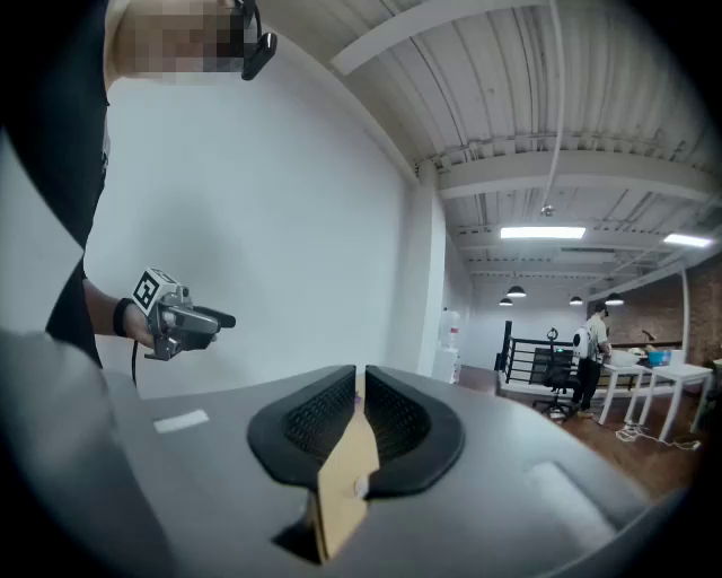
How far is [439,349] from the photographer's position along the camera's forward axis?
6.182ft

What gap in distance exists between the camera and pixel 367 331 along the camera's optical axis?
3.944ft

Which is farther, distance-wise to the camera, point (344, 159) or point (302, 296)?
point (344, 159)

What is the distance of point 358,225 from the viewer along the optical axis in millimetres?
1093

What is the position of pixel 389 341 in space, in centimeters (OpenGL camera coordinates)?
(24.4, -50.0, -144.2)

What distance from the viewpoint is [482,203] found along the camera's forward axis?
7.118 feet

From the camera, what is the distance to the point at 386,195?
1.341 m

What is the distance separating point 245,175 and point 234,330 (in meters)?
0.640

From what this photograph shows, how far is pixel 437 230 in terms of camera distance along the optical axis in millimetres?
1610

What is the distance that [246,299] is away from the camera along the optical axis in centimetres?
61.1

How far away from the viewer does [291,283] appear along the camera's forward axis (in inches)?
30.09

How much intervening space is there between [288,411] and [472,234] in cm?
400.6

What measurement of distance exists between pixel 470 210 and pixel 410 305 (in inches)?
85.35

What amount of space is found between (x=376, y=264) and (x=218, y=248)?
0.976 metres

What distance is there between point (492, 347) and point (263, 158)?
6517 mm

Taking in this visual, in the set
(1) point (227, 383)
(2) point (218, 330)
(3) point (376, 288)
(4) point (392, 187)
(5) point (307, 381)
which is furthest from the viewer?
(4) point (392, 187)

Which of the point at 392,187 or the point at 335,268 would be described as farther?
the point at 392,187

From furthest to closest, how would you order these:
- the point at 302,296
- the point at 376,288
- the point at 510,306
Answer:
the point at 510,306 > the point at 376,288 > the point at 302,296

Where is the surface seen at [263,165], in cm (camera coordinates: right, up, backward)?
(-44.3, 53.7, -60.9)

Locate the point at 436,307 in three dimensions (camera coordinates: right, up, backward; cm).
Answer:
(74.4, -23.1, -162.3)

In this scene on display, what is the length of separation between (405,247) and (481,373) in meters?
3.827

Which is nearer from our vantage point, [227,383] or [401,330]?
[227,383]

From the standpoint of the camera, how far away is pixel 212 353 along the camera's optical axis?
49.7cm
